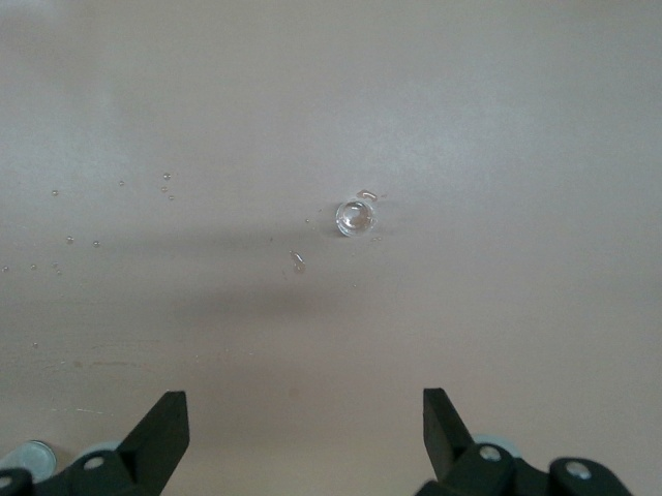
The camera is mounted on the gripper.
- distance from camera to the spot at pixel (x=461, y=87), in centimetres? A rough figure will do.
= 54
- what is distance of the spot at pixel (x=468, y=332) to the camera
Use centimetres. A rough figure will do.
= 60
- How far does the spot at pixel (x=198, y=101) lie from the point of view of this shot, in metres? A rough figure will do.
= 0.56
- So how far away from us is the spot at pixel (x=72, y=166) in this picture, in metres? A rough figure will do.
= 0.58
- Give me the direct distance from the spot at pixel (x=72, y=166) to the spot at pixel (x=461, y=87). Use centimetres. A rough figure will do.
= 57
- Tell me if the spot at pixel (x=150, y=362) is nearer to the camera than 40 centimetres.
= no
